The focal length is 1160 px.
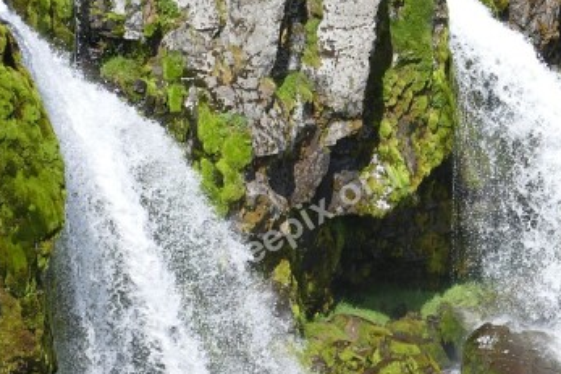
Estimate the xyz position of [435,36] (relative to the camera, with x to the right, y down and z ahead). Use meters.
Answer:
(3.99, -3.84, 29.93)

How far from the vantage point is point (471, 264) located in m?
32.6

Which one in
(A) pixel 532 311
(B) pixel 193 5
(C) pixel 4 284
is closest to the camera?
(C) pixel 4 284

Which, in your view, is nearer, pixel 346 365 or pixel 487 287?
pixel 346 365

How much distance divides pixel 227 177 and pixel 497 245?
10347mm

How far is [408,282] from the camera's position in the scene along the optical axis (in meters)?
31.6

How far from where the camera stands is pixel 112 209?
2327 cm

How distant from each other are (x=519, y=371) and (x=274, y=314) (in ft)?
20.4

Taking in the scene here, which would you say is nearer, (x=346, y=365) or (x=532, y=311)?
(x=346, y=365)

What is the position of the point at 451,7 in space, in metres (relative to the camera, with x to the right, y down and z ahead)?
(4.76, -4.96, 32.41)

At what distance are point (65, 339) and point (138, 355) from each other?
1.69 m

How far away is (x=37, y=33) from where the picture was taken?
84.0ft

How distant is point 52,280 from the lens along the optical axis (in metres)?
21.6

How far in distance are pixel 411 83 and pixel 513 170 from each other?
5.34 metres

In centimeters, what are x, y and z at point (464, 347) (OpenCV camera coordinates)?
(467, 404, 2897)

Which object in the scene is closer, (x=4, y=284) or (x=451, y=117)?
(x=4, y=284)

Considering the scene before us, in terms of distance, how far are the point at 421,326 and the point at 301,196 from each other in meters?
5.67

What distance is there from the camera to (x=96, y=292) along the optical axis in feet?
74.1

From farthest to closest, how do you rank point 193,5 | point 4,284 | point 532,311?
point 532,311 → point 193,5 → point 4,284

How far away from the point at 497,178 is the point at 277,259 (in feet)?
29.1

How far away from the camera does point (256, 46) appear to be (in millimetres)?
26380

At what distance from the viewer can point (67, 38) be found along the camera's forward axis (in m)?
26.5

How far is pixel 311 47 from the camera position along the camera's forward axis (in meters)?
27.4
